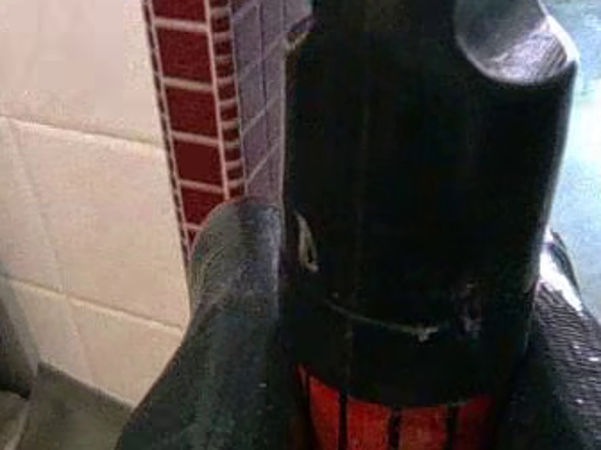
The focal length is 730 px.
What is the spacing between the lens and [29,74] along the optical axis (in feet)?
2.015

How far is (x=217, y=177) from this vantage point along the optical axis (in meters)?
0.589

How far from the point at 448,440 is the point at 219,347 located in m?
0.023

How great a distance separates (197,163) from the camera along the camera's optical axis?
58.9 cm

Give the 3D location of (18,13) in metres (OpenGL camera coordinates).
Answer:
(-0.219, 0.165, -0.577)

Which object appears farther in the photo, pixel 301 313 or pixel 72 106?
pixel 72 106

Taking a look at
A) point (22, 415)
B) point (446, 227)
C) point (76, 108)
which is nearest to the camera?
point (446, 227)

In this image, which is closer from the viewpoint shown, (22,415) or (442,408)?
(442,408)

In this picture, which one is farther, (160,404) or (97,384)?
(97,384)

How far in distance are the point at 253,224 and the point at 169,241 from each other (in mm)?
590

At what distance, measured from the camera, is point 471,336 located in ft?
0.200

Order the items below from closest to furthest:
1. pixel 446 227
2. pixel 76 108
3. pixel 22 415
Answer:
pixel 446 227 → pixel 76 108 → pixel 22 415

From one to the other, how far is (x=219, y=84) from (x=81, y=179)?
0.664 ft

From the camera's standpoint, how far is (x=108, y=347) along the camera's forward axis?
839 millimetres

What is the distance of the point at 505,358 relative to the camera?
0.211 feet

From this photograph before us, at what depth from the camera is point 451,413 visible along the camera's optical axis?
65 millimetres

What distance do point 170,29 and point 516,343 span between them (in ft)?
1.624

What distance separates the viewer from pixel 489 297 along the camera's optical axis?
0.060 m

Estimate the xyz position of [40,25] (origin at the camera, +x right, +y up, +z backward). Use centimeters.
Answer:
(-20.2, 15.5, -57.5)

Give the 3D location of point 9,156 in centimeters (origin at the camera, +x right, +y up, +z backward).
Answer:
(-27.2, 6.5, -69.5)

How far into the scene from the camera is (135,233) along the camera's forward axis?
68.5 centimetres
